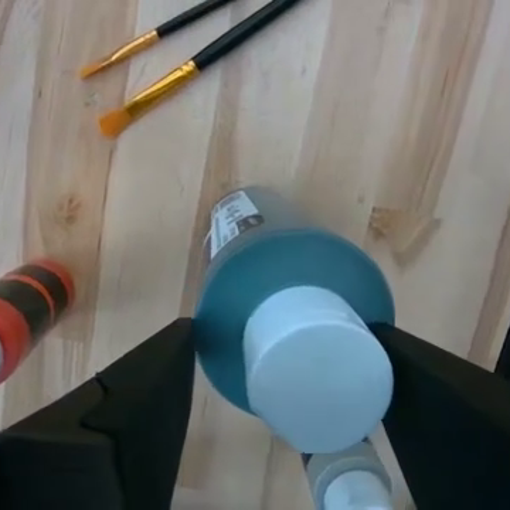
Question: Estimate the white cap at (319, 374)'s real width, not how big it looks in the image.
Answer: Approximately 0.032m

Question: What is the distance between the camera and the white cap at (319, 374)?
Answer: Approximately 0.082m

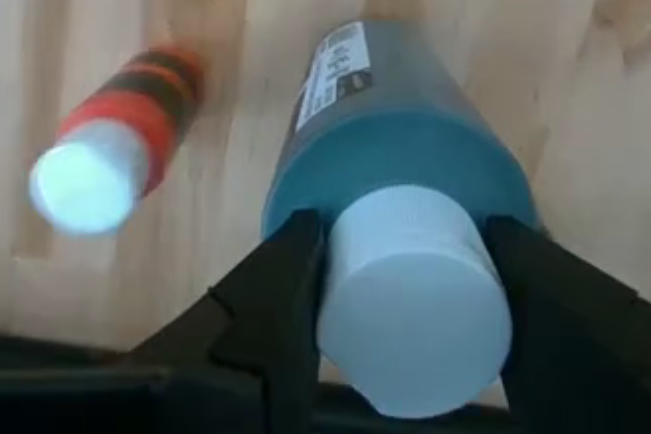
Question: What is the distance between the camera and the white cap at (414, 310)?
Answer: Approximately 0.084m

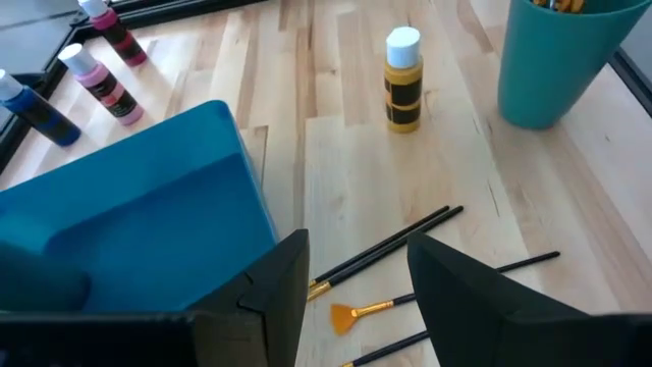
Question: What is the distance between the camera and the yellow white-capped bottle?
Answer: Approximately 0.268m

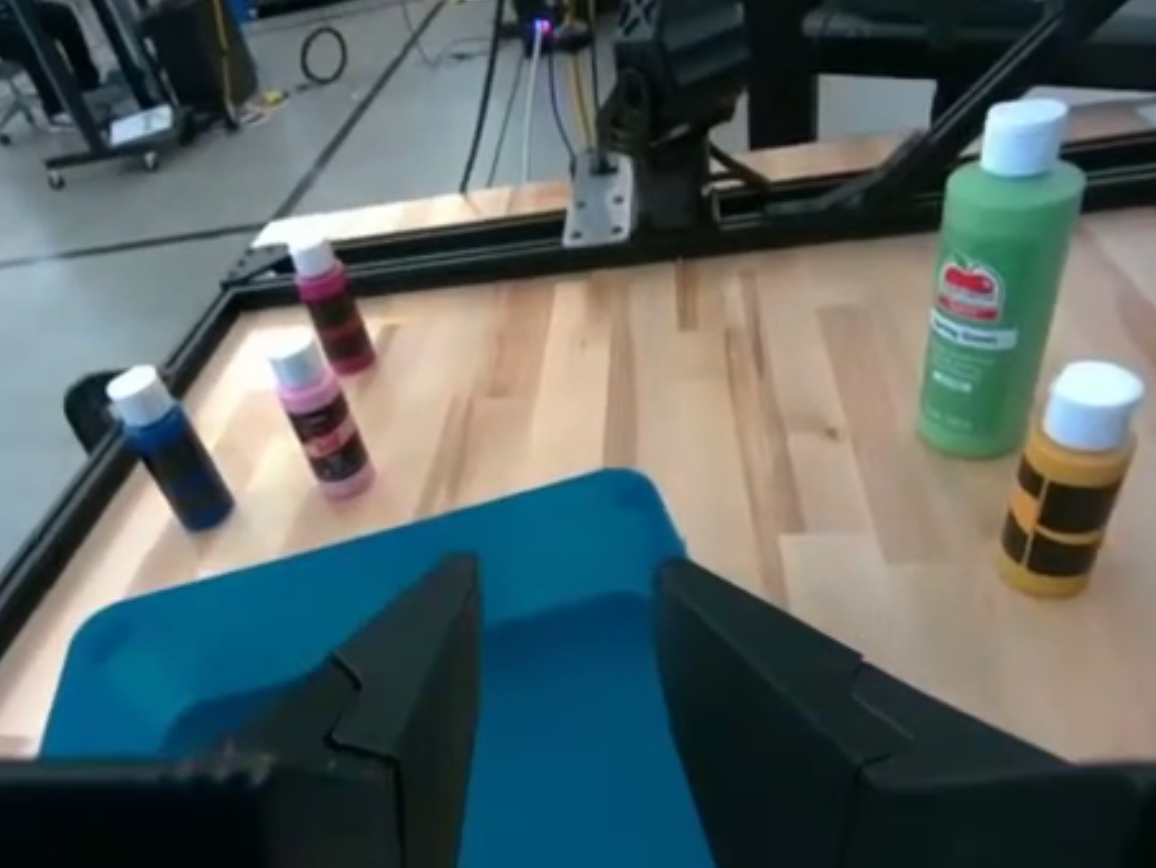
Question: What is the distance between the camera and the yellow bottle at (1078, 450)?
Answer: Approximately 0.295m

